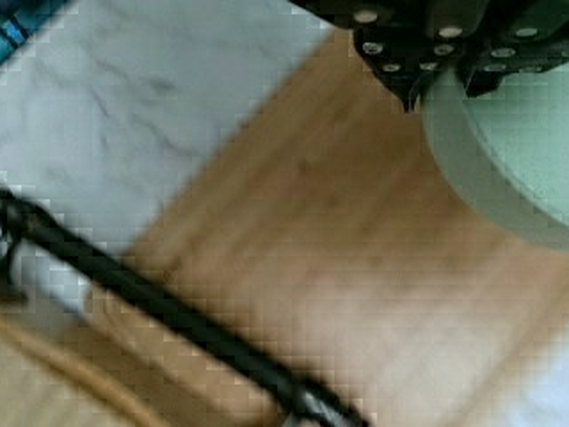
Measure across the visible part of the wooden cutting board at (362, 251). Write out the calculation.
Physical size ≈ 28.3 cm
Edge pixels: (229, 142), (520, 382)
Apparent size = √((520 - 229)² + (382 - 142)²) = 377 px
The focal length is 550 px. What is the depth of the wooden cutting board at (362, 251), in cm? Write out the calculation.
Distance from the camera = focal length · physical size / apparent size = 550 · 28.3 / 377 = 41.3 cm
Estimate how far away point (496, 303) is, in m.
0.402
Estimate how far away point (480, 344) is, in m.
0.400
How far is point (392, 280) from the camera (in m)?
0.409
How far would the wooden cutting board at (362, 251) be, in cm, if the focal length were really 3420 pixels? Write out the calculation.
Distance from the camera = focal length · physical size / apparent size = 3420 · 28.3 / 377 = 256.7 cm
